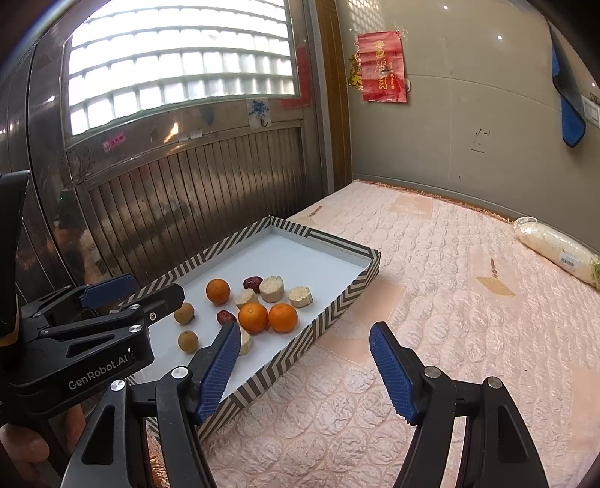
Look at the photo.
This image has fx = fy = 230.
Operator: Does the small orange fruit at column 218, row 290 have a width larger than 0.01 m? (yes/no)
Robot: yes
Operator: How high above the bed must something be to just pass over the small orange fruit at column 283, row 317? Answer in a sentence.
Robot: Its top is 0.026 m up.
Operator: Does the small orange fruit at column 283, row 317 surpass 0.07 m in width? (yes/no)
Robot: no
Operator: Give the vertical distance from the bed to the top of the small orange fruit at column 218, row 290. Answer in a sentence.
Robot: It reaches 0.031 m.
